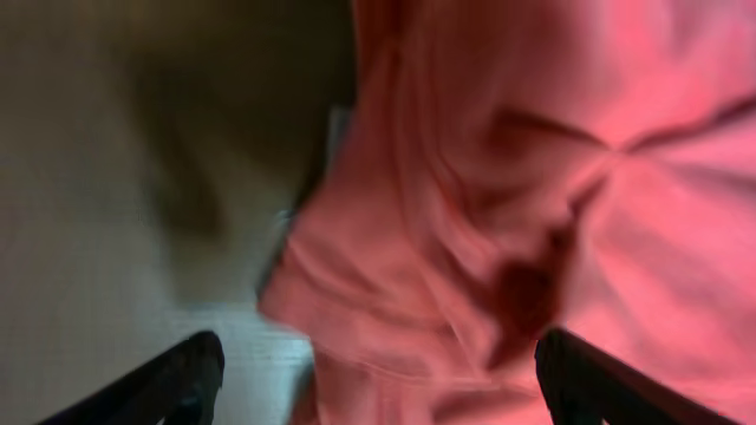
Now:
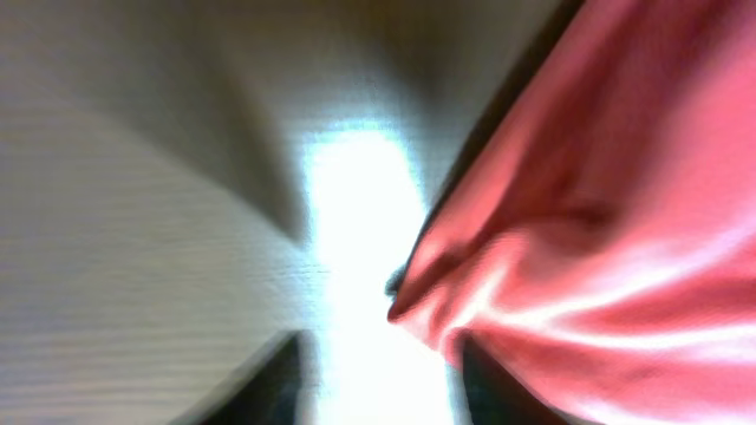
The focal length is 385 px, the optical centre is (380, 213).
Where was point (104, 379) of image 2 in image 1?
out of view
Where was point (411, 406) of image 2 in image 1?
out of view
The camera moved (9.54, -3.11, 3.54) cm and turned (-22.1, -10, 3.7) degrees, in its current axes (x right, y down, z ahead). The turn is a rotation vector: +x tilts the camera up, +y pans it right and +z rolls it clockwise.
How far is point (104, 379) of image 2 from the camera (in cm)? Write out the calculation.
In image 1: out of view, so can't triangulate
Estimated depth: about 13.9 cm
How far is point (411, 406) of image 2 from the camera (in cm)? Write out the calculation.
In image 1: out of view, so can't triangulate
Estimated depth: about 16.9 cm
